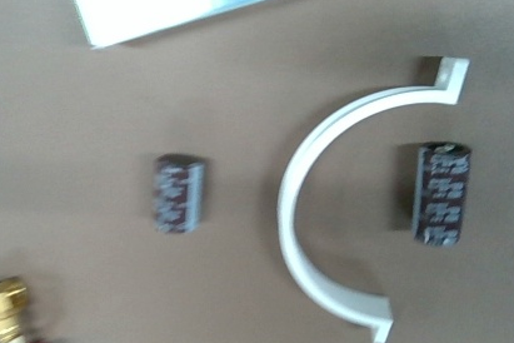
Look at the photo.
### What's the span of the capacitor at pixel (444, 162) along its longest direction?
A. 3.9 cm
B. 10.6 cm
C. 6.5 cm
C

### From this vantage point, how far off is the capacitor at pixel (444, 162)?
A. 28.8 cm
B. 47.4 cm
A

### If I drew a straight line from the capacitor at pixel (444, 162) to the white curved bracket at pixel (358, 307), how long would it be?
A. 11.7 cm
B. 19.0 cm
A

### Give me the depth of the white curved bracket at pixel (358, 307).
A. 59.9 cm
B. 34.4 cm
B

